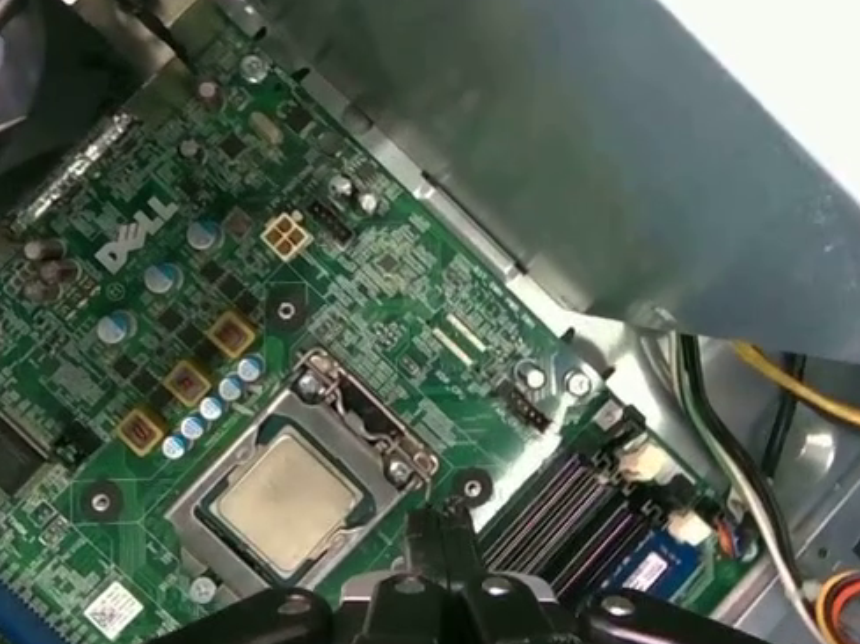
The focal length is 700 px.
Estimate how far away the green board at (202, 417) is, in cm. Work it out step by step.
Physical size ~ 15.9 cm
Edge pixels: (32, 605), (407, 192)
Size in the image = sqrt((407 - 32)**2 + (605 - 192)**2) = 558 px
Depth = focal length * physical size / size in the image = 700 * 15.9 / 558 = 19.9 cm
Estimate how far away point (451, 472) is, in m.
0.205
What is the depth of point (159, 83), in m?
0.178
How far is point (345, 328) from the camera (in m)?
0.204
